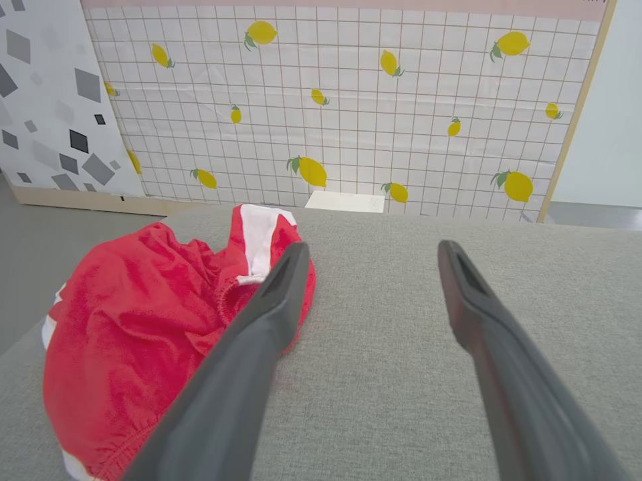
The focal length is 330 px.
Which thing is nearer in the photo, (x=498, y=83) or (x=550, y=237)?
(x=550, y=237)

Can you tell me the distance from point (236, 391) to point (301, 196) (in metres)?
0.964

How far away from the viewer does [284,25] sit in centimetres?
75.3

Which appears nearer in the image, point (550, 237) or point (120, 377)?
point (120, 377)

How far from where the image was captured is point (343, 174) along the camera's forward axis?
36.97 inches

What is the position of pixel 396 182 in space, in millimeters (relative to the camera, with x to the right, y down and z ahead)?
(218, -171, 913)

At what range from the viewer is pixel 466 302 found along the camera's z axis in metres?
0.078

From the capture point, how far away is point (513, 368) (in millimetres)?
60

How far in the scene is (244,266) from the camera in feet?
0.926

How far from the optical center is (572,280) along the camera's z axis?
11.91 inches

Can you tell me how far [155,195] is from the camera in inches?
44.77

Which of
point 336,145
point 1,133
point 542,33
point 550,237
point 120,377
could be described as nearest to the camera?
point 120,377

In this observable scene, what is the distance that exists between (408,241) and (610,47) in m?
0.923

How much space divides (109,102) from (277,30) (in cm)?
54.7

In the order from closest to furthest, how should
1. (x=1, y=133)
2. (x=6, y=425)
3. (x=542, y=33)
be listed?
1. (x=6, y=425)
2. (x=542, y=33)
3. (x=1, y=133)

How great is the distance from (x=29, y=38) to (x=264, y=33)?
0.669 meters

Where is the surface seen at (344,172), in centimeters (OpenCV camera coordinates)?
(6.7, -19.9, 93.6)

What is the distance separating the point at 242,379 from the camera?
0.222 feet

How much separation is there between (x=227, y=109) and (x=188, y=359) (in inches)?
31.99

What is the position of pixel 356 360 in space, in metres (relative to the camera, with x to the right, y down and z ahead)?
(0.027, 0.091, 0.250)

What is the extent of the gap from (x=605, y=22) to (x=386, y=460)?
930 millimetres

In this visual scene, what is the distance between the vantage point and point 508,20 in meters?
0.643
